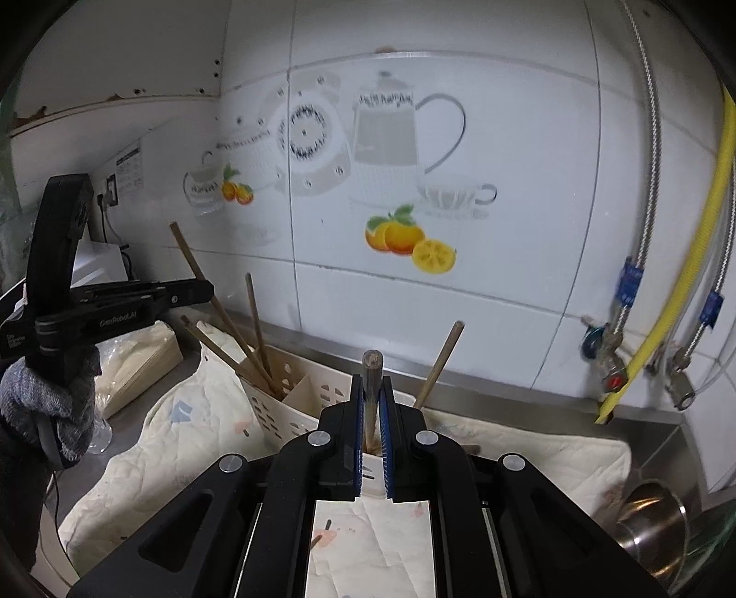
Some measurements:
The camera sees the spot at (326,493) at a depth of 6.4 cm.
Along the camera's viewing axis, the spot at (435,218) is 26.3 cm out.
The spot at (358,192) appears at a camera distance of 28.0 cm.
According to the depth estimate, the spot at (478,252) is 26.3 cm from the camera.
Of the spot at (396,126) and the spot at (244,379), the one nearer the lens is the spot at (396,126).
